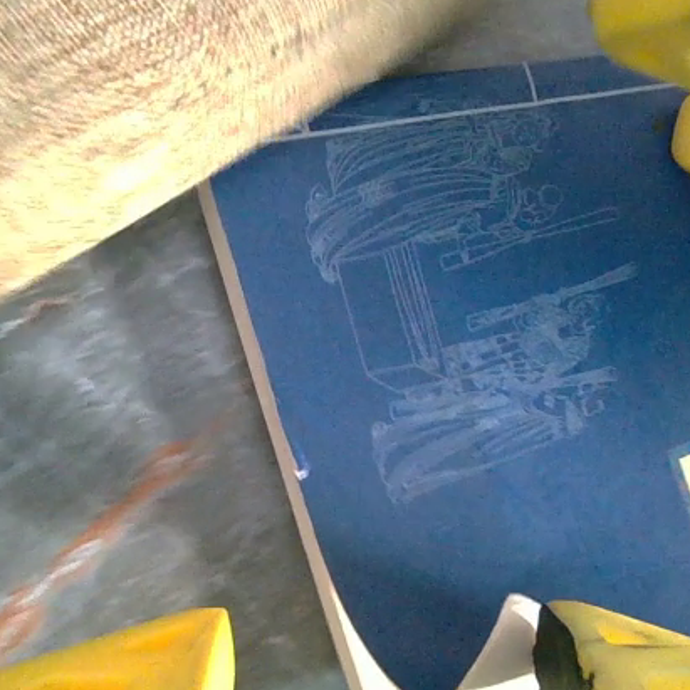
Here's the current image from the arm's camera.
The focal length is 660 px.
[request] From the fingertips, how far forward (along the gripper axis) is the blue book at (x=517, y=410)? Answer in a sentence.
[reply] The fingertips would draw level with the blue book at (x=517, y=410) after a forward move of 1.7 in.
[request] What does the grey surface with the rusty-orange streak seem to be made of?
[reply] Stone, or a stone-look material
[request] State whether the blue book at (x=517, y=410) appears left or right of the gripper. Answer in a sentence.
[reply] To grasp the blue book at (x=517, y=410), the jaws have to slide right.
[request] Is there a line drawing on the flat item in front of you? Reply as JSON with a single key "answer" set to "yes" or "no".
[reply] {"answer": "yes"}
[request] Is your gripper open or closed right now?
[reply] Open
